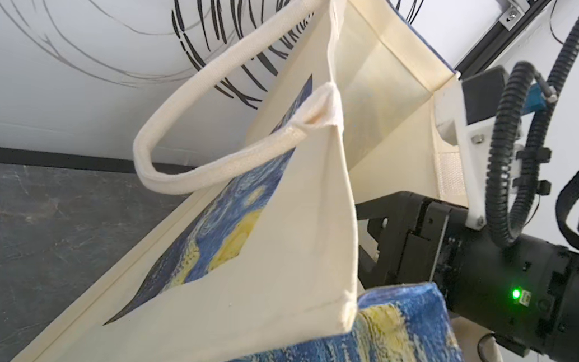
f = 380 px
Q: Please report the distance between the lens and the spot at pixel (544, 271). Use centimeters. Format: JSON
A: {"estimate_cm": 16.8}
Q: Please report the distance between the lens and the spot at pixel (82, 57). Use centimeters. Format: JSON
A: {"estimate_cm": 41.2}
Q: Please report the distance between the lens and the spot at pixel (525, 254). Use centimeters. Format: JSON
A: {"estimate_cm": 17.6}
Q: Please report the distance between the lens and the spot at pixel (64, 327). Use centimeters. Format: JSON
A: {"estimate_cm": 33.3}
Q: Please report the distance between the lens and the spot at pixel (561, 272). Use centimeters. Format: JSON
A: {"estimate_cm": 16.3}
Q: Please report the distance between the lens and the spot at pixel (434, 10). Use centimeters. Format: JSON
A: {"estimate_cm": 52.3}
